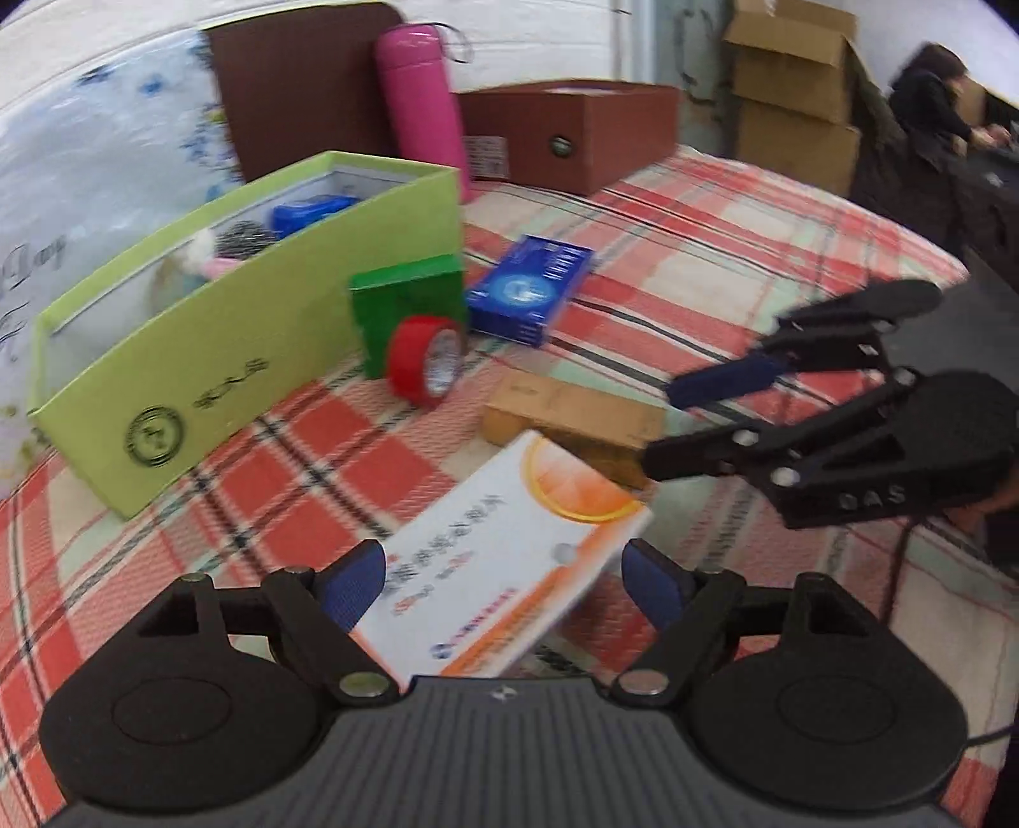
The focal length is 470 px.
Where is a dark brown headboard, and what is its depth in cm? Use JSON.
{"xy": [299, 81], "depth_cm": 30.4}
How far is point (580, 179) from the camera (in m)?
0.427
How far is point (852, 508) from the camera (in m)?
0.106
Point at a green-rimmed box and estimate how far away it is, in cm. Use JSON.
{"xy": [135, 395], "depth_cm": 17.8}
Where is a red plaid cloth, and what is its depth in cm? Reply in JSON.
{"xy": [705, 248], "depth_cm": 37.1}
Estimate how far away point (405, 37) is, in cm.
31.5
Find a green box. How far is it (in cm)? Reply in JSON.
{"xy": [419, 288], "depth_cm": 23.7}
